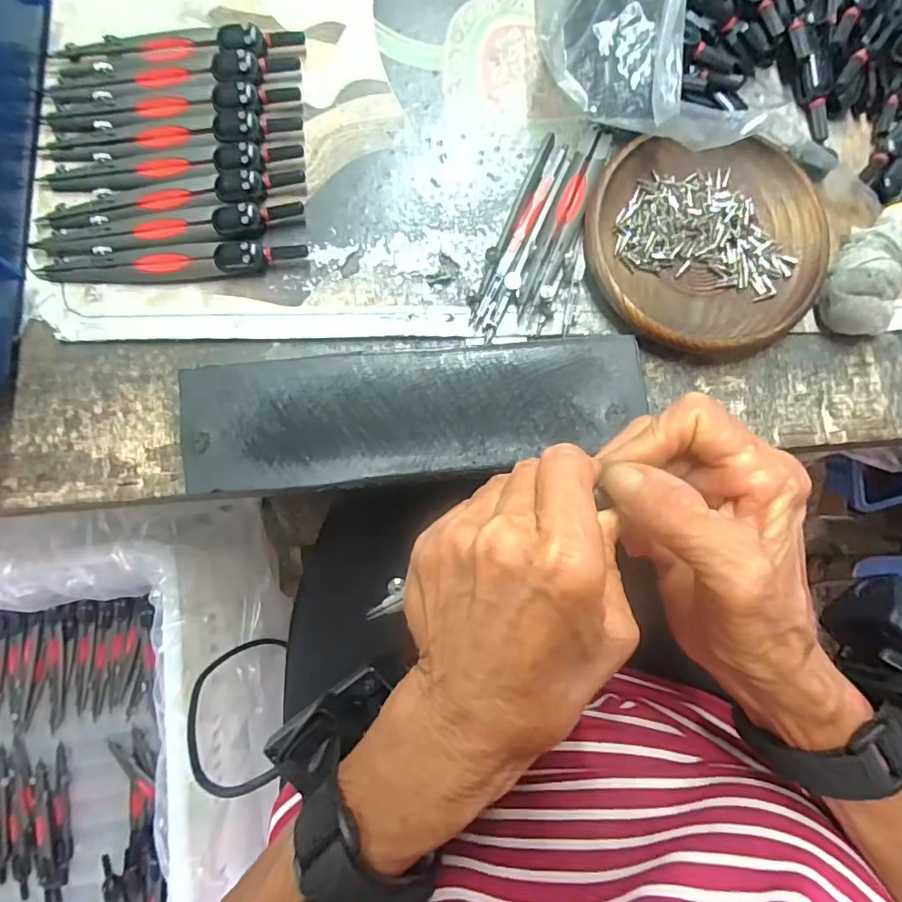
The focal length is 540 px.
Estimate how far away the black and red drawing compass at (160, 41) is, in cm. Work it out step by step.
Edges: (64, 46), (305, 35)
True size: about 12.2 cm
Size in the image = sqrt((305 - 64)^2 + (46 - 35)^2) = 241 px
Depth = focal length * true size / size in the image = 540 * 12.2 / 241 = 27.3 cm
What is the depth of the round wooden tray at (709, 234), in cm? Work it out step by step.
Edges: (584, 248), (830, 248)
True size: about 12.0 cm
Size in the image = 830 - 584 = 246 px
Depth = focal length * true size / size in the image = 540 * 12.0 / 246 = 26.3 cm
